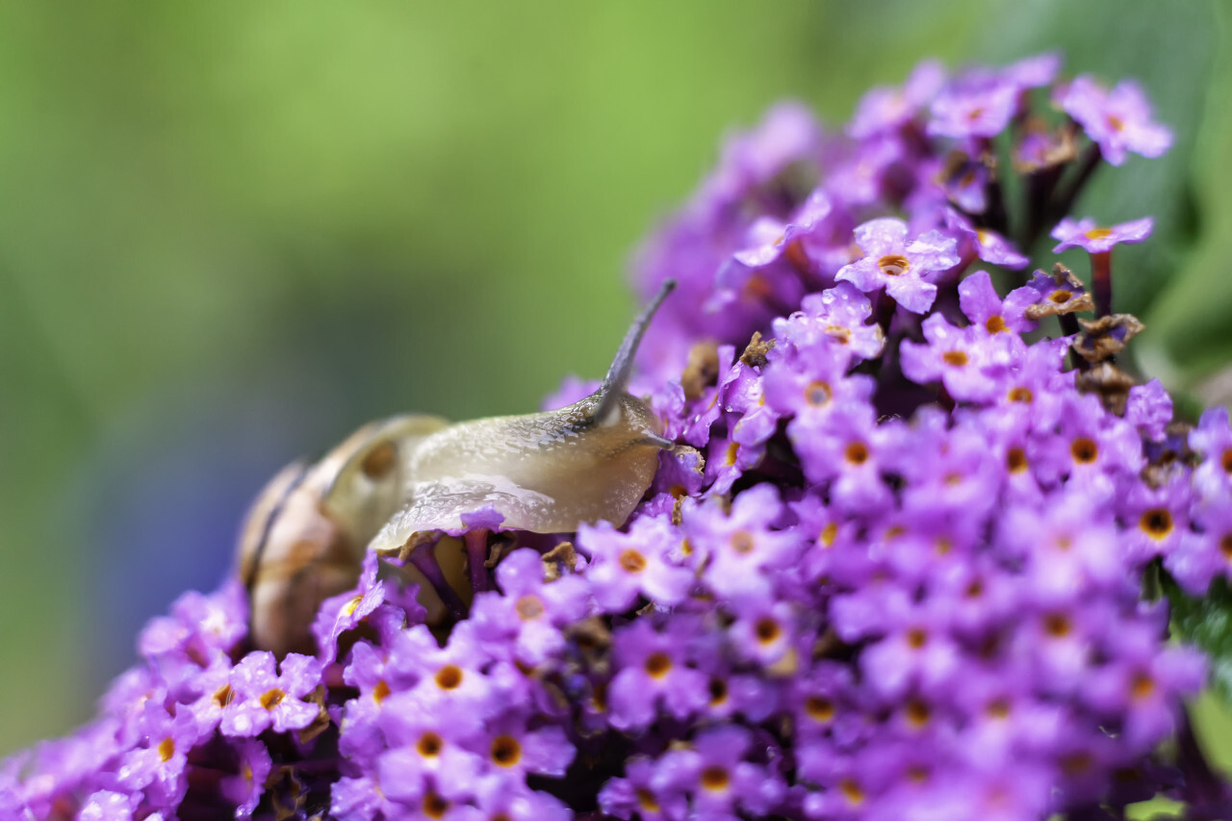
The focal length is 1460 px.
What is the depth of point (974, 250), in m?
0.107
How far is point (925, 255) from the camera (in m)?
0.104
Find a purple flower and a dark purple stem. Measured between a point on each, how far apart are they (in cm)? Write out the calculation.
Purple flower: pixel (900, 263), depth ≈ 10.4 cm
Dark purple stem: pixel (1070, 190), depth ≈ 12.2 cm
Difference across the image ≈ 1.9 cm
Depth difference = 12.2 - 10.4 = 1.8 cm
Distance = √(difference across the image² + depth difference²) = √(1.9² + 1.8²) = 2.6 cm
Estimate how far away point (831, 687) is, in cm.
8.9
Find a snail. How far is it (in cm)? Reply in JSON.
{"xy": [444, 491], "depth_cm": 11.5}
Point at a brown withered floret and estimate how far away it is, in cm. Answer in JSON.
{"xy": [1063, 296], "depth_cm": 10.3}
